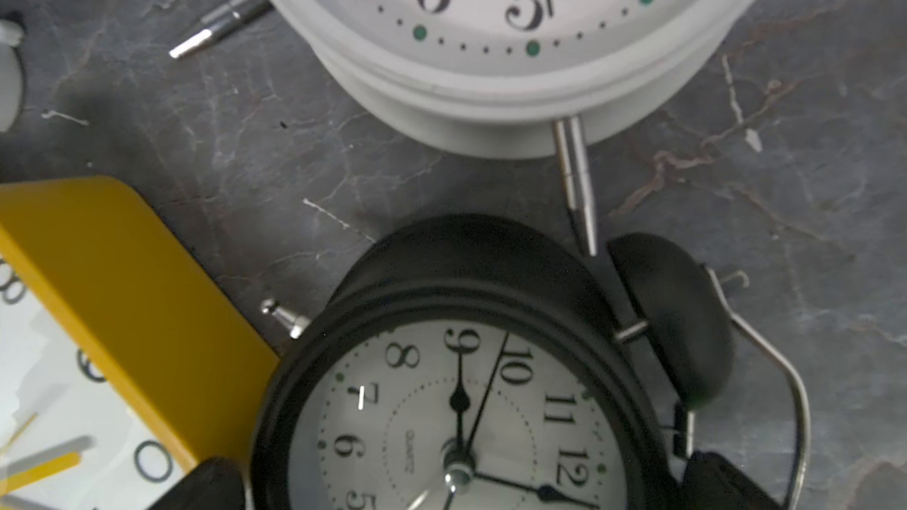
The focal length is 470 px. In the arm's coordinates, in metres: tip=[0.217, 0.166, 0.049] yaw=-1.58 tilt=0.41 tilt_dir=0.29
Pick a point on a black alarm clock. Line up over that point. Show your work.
Black alarm clock: at (458, 446)
Going straight down, the gripper lands at: (465, 478)
Offset right in the image ≈ -0.002 m
Offset up in the image ≈ 0.007 m
Image right, in the arm's axes = (cos(yaw), sin(yaw)) = (cos(-1.58), sin(-1.58)) = (-0.009, -1.000)
Image up, in the arm's axes = (-sin(yaw), cos(yaw)) = (1.000, -0.009)
Move = offset right * image right + offset up * image up = -0.002 * (-0.009, -1.000) + 0.007 * (1.000, -0.009) = (0.007, 0.002) m
Goal = tip + move = (0.217, 0.166) + (0.007, 0.002) = (0.224, 0.168) m
Length of the move = sqrt(0.007^2 + 0.002^2) = 0.007 m
Lined up already (within 0.02 m)? 0.007 < 0.02, so yes
